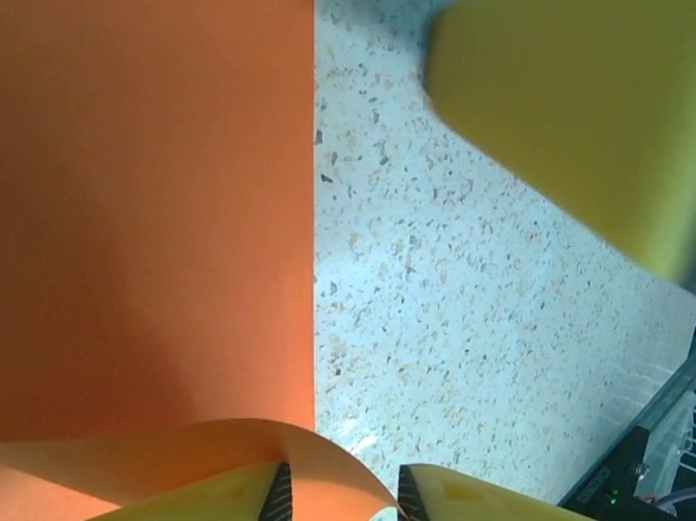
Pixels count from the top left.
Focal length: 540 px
How far forward until the jaws are level with the sheet located at <102, 193>? Measure in cm. Roughly is fine.

2 cm

Give the horizontal offset in the image from the fingertips to the sheet located at <102, 193>. Measure in cm. Roughly is fine.

left 4 cm

Estimate the vertical offset, in the gripper frame, from the end-effector axis to the sheet located at <102, 193>. Measure in cm. Roughly is fine.

up 4 cm

